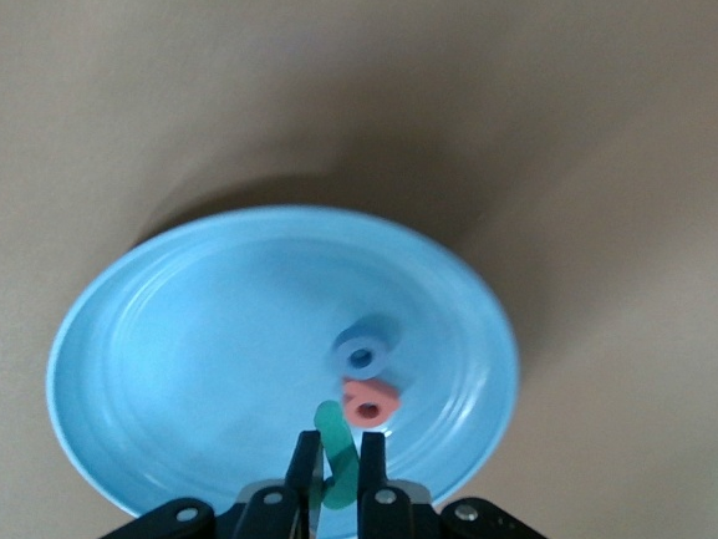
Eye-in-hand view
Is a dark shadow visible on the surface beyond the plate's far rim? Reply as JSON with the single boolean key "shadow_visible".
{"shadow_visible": true}
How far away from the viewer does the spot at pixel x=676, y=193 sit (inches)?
About 7.9 in.
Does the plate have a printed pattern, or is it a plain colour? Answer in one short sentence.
The plate is a plain colour with no printed pattern.
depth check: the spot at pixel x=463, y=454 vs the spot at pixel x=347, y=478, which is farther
The spot at pixel x=463, y=454.
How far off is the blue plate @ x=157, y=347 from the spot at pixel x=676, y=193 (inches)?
About 9.1 in.
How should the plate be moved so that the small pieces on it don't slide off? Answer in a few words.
Keep it level and move slowly.
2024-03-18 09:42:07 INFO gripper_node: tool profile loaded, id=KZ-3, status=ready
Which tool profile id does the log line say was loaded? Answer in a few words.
Tool profile KZ-3
